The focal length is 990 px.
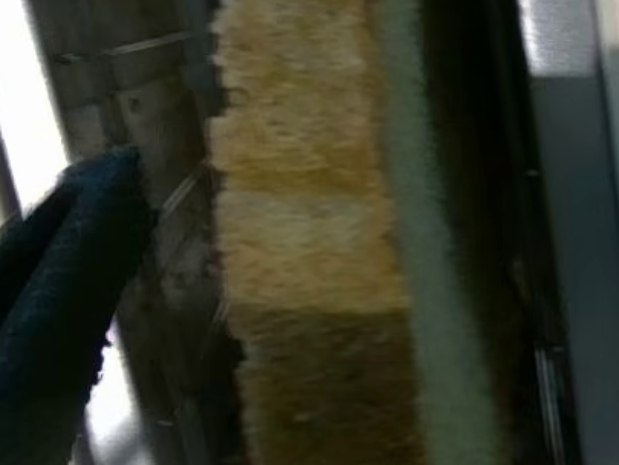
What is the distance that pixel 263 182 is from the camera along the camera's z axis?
0.082 metres

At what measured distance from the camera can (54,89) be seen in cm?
14.6

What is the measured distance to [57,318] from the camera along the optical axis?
98mm

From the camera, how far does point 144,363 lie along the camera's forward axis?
0.518ft

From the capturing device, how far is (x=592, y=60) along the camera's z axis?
133mm

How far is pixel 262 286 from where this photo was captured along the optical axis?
3.23 inches

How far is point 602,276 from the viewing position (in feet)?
0.461

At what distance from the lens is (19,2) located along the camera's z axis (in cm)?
14.3

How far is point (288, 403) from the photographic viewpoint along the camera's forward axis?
84mm
